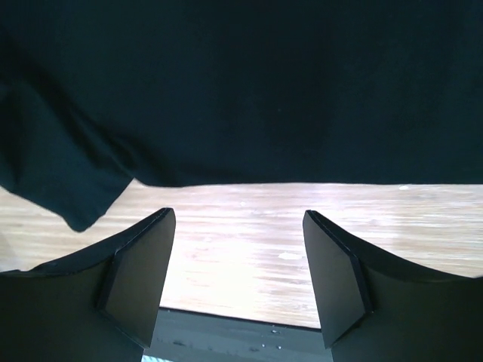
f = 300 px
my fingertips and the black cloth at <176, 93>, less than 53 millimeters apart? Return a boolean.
False

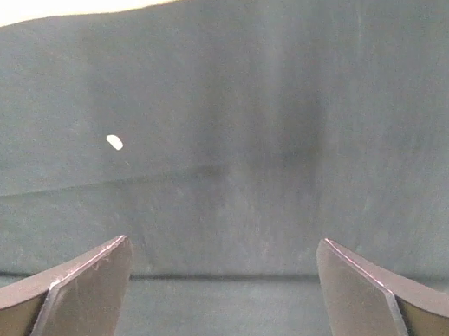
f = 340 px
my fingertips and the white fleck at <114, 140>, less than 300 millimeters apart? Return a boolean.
True

